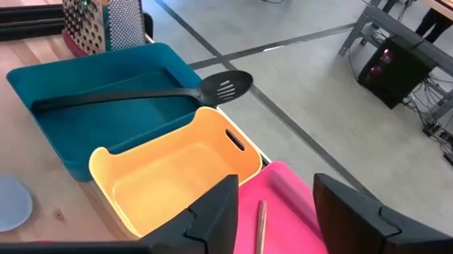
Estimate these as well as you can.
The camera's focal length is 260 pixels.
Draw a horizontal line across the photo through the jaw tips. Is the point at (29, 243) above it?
no

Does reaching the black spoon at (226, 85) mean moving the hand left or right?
left

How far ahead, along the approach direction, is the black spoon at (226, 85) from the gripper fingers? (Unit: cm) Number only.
37.2

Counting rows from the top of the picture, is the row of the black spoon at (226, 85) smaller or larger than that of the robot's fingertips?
smaller

